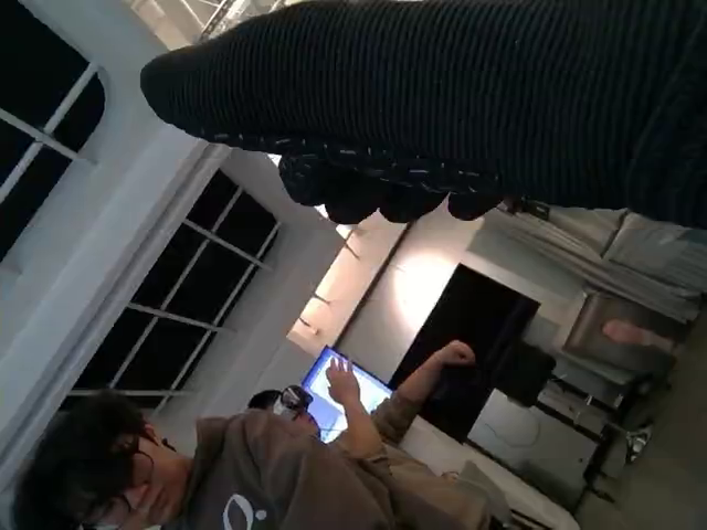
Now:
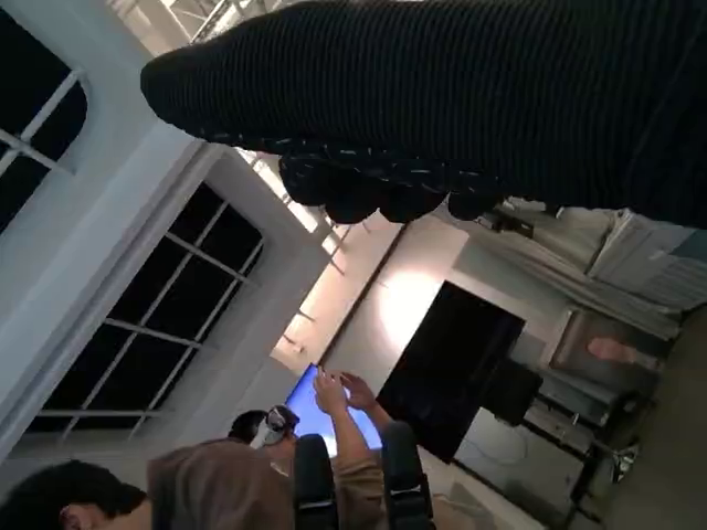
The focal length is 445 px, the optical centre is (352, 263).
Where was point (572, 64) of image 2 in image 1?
on the gripper
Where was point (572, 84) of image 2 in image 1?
on the gripper
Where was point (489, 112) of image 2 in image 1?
on the gripper
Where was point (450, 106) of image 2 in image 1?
on the gripper
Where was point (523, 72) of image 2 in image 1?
on the gripper
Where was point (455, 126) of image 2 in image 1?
on the gripper
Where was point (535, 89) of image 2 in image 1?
on the gripper
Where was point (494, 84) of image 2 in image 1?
on the gripper
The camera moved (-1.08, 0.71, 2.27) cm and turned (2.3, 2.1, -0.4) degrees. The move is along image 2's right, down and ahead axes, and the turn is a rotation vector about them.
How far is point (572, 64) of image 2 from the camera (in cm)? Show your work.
Same point in image 1: it moves with the camera, so can't triangulate
Estimated depth: about 5.5 cm
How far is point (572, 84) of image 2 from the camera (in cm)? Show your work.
Same point in image 1: it moves with the camera, so can't triangulate
Estimated depth: about 5.5 cm
